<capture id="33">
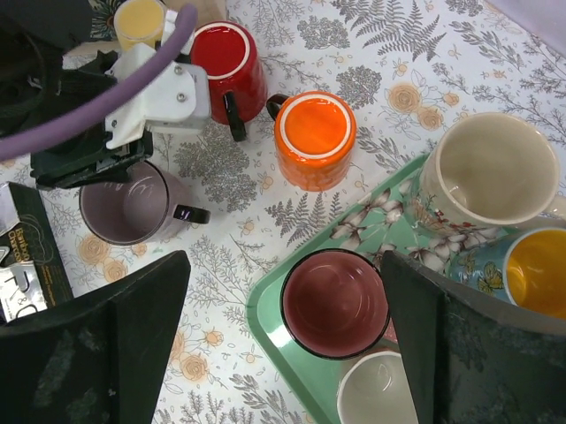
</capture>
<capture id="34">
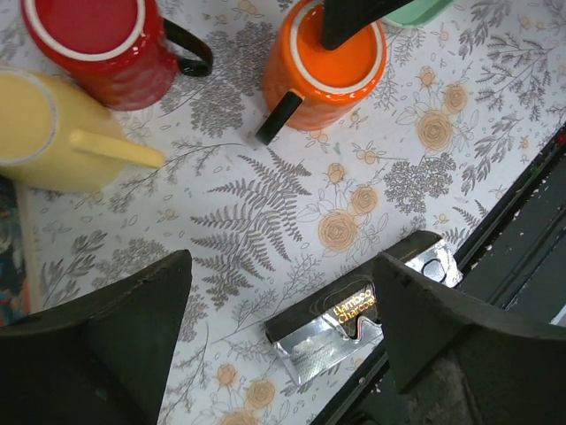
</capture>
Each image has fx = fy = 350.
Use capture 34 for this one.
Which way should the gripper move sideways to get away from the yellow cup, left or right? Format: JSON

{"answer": "right"}

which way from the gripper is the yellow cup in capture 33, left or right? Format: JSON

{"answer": "left"}

